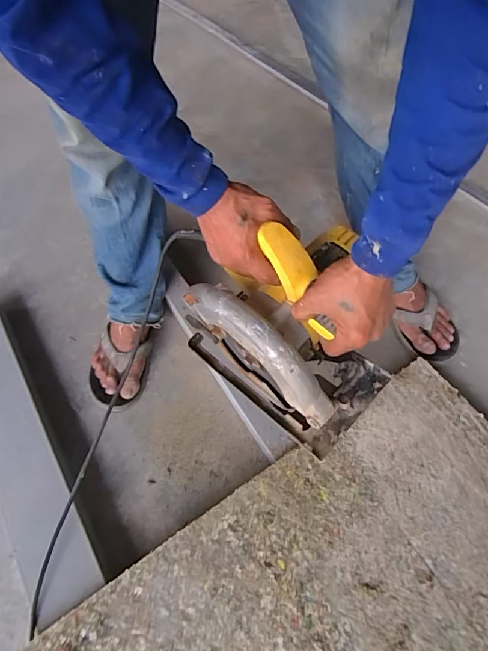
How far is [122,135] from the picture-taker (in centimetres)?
36.0

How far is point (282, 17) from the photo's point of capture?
1.469 m

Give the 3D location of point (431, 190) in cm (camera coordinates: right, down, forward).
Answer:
(15.8, -11.4, 33.4)

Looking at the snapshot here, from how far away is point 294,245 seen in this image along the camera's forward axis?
1.435 feet

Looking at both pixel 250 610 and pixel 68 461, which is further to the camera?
pixel 68 461

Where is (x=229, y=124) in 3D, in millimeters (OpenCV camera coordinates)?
(-48, -652, 1284)

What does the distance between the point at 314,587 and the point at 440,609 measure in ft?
0.515

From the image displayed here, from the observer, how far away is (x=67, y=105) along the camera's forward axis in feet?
1.096

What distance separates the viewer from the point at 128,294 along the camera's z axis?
70.0 cm

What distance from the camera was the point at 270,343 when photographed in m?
0.426

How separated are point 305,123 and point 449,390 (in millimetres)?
869

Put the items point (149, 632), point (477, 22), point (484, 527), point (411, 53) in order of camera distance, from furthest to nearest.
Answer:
point (484, 527) > point (149, 632) > point (411, 53) > point (477, 22)

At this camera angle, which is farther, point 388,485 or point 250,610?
point 388,485

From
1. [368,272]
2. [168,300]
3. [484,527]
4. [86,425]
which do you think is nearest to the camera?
[368,272]

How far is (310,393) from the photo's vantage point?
44.7 cm

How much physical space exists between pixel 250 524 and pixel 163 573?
129mm

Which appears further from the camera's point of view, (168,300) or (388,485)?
(168,300)

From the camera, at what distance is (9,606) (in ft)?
1.862

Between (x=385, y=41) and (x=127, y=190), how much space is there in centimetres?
35.6

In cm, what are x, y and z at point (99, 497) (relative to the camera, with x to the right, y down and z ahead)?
(-23.5, 28.0, 64.1)

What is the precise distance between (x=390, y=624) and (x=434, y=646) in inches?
2.08

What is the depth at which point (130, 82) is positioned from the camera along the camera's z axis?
33.2cm
